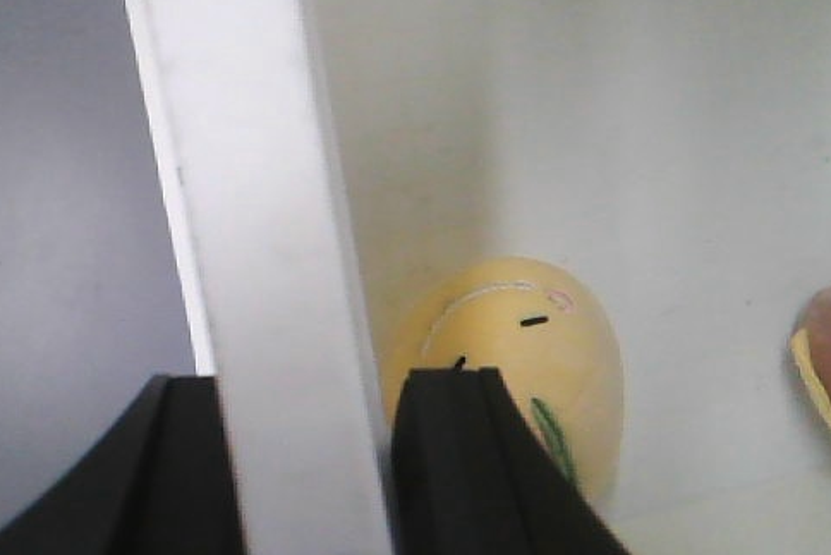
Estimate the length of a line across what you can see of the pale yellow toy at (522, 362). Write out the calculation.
Physical span ≈ 7.5 cm
Edges: (408, 318), (622, 401)
Apparent span = √((622 - 408)² + (401 - 318)²) = 230 px
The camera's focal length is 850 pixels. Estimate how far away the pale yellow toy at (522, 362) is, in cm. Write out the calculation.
Depth = focal length · physical span / apparent span = 850 · 7.5 / 230 = 27.7 cm
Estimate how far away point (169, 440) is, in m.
0.092
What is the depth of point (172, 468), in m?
0.088
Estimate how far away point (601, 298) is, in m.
0.316
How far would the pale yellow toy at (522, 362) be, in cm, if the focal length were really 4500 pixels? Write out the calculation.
Depth = focal length · physical span / apparent span = 4500 · 7.5 / 230 = 146.7 cm
